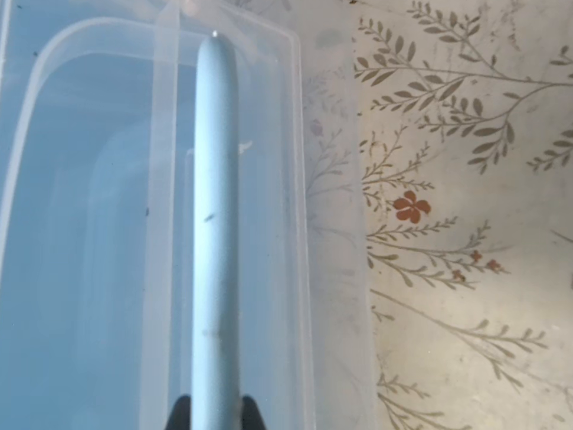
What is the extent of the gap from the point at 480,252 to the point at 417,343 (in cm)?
4.5

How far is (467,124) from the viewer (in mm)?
192

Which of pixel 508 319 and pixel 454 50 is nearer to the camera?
pixel 508 319

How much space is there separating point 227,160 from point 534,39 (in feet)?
0.563

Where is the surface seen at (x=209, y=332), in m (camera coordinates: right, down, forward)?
(-0.013, 0.018, 0.066)

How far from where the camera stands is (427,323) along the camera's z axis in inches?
7.45

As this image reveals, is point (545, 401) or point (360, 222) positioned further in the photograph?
point (360, 222)

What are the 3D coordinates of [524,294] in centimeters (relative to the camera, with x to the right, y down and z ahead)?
(9.0, 2.8, 17.6)

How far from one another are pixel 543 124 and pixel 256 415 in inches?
6.35

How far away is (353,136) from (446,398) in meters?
0.118

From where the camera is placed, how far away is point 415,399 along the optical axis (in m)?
0.187

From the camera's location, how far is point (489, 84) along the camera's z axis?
0.190 m

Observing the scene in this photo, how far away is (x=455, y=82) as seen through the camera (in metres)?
0.196

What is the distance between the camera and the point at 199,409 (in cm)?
6.6

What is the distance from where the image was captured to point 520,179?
0.181 metres

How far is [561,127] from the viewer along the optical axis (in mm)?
177

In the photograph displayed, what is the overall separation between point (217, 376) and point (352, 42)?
0.197 m

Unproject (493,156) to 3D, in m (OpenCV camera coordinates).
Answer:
(0.085, -0.024, 0.186)

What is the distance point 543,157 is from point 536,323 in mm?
61

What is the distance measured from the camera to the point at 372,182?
0.679ft
